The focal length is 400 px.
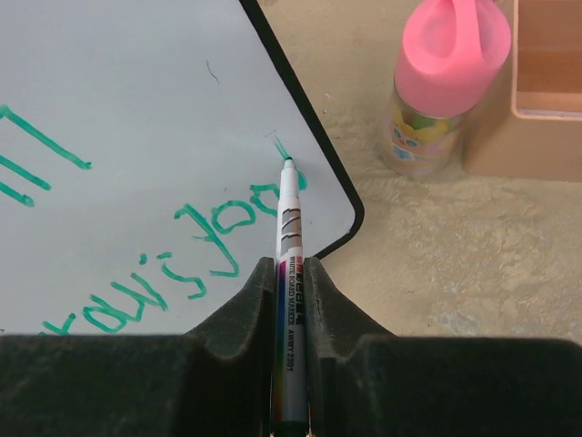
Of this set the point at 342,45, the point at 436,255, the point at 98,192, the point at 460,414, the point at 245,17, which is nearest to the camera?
the point at 460,414

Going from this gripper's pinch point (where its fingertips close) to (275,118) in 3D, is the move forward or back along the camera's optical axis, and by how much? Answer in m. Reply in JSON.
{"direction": "forward", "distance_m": 0.028}

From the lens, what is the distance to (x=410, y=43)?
157 mm

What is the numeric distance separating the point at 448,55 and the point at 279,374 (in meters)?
0.13

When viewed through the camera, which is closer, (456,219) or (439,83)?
(439,83)

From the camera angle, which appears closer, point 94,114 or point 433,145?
point 94,114

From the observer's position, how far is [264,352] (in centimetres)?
8.0

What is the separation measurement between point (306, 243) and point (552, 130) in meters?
0.14

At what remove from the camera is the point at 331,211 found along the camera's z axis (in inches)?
8.72

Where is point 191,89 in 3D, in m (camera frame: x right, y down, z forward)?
(-0.040, -0.051, 0.158)

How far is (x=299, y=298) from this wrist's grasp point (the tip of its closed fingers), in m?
0.03

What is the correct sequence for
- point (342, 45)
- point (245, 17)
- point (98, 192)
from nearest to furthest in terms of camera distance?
point (245, 17) < point (98, 192) < point (342, 45)

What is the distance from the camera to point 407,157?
0.763ft

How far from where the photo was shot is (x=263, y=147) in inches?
7.25

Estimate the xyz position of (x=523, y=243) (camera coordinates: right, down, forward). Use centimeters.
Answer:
(14.9, 1.6, 25.0)

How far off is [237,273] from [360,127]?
0.14 metres

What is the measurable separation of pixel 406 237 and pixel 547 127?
10.5 centimetres

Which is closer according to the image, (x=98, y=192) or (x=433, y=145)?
(x=98, y=192)

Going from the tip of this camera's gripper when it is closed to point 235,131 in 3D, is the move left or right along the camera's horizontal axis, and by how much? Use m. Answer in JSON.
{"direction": "left", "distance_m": 0.024}

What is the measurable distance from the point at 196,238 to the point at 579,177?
9.27 inches

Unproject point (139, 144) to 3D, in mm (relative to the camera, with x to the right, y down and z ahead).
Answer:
(-63, -31, 164)

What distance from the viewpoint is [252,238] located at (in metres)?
0.21

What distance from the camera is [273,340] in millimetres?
98

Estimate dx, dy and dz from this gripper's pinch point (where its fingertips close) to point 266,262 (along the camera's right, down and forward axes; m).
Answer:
(-0.008, -0.003, -0.014)

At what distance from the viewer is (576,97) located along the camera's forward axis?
0.26 m

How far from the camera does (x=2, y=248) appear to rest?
17.1cm

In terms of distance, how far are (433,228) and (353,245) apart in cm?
5.4
